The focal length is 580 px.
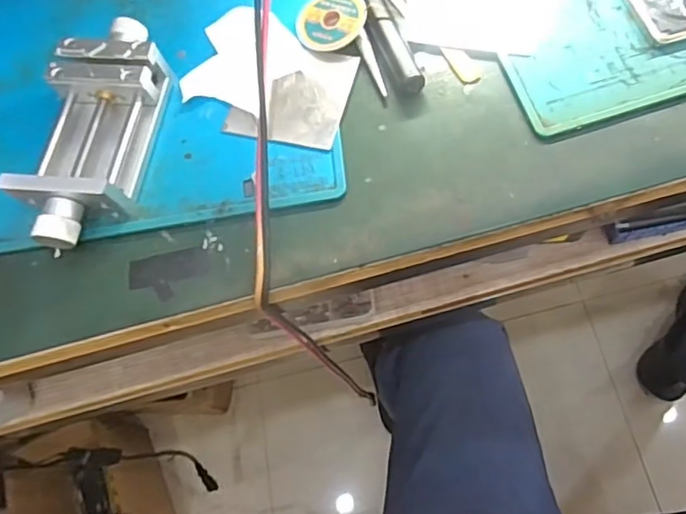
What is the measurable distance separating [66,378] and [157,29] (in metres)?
0.27

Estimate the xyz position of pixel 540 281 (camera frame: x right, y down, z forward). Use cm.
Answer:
(15.7, 1.8, 44.3)

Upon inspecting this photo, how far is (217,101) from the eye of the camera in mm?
356

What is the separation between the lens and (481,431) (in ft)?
1.67

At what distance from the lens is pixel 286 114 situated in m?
0.35

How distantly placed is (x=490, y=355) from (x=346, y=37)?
336mm

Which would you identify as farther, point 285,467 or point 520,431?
point 285,467

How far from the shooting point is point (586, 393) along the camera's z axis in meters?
1.01

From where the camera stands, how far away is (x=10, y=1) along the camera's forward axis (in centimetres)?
40.4

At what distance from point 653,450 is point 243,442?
0.68 metres

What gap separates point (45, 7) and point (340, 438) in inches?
32.79

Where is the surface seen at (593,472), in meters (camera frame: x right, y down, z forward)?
(0.427, 0.360, 0.977)

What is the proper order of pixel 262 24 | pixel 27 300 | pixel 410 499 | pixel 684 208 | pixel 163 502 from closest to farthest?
1. pixel 262 24
2. pixel 27 300
3. pixel 684 208
4. pixel 410 499
5. pixel 163 502

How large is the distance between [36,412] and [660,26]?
1.667ft

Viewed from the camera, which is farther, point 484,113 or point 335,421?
point 335,421

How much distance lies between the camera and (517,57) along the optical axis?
33.6 cm

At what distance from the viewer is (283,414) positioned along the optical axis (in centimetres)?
105.9

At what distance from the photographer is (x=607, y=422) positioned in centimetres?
98.2

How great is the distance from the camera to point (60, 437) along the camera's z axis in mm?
901

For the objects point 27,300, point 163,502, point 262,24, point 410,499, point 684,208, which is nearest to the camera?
point 262,24

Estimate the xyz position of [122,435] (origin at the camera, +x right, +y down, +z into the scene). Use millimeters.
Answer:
(-330, 269, 991)

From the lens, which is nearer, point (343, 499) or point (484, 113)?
point (484, 113)

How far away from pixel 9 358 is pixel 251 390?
76.6 centimetres
